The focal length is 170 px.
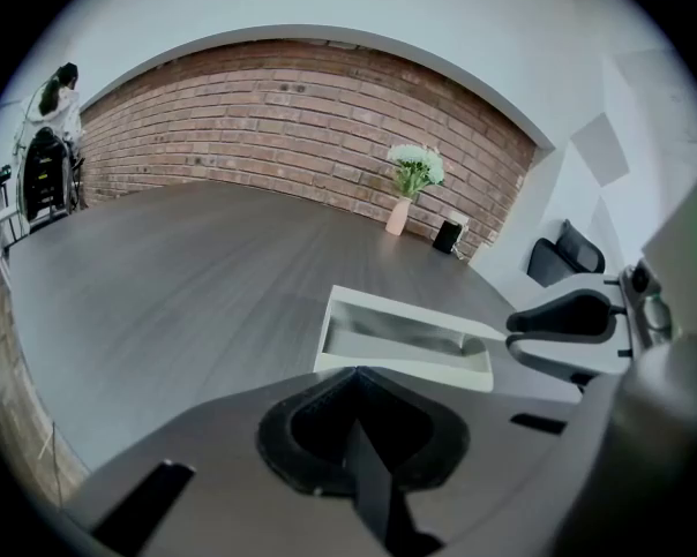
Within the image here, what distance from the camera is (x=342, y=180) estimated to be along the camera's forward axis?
0.636m

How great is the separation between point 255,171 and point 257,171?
0.037 ft

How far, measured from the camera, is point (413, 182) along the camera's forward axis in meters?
0.457

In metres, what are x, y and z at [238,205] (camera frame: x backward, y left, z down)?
(-0.388, 0.284, -0.187)

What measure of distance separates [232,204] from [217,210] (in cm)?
6.9

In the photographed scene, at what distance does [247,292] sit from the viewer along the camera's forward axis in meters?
0.162

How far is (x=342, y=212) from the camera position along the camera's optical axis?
2.058ft

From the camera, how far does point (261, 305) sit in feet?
0.509

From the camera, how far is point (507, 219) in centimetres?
63.8

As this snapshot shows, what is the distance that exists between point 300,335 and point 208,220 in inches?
12.03

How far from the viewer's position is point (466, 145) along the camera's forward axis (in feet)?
1.702

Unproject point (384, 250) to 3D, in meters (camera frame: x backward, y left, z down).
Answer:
(-0.393, -0.084, -0.064)

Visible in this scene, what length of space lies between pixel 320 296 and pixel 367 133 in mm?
675

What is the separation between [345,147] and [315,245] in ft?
1.699

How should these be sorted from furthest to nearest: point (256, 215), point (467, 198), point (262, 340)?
1. point (467, 198)
2. point (256, 215)
3. point (262, 340)

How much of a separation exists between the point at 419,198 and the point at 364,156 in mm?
280

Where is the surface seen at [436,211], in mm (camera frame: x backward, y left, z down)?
(-670, -377, -288)

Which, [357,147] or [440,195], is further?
[440,195]

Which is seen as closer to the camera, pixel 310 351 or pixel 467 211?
pixel 310 351

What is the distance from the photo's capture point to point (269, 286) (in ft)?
0.591

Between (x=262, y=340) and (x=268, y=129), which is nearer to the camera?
(x=262, y=340)

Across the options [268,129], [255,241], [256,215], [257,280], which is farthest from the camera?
[268,129]

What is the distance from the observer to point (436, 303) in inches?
10.00
